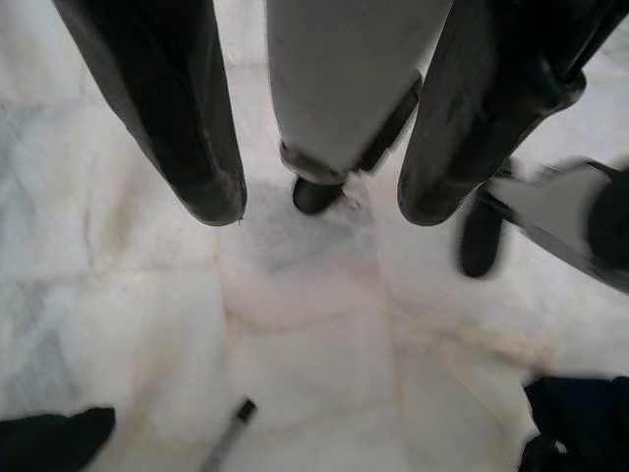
How far does the marble floor at [294, 334] lie from the point of view of this shot? Answer: 61.6 cm
Find the depth of the spot at pixel [221, 372]. Answer: 61.1 cm
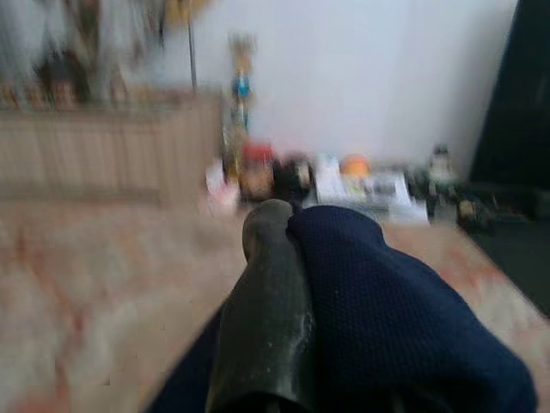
How far does the spot at pixel [192, 26] lie from the point of view of this shot? Answer: 105.7 cm
Find the depth of the spot at pixel [104, 274]. Answer: 41.4 cm
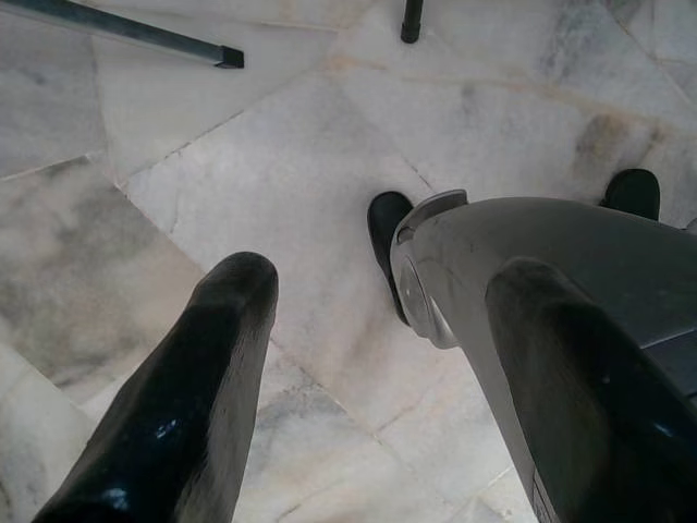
How far does the spot at pixel [283, 178] lie from the point of view of this shot? Answer: 59.2 cm
Find the depth of the marble floor at [273, 185]. Answer: 59.3 cm
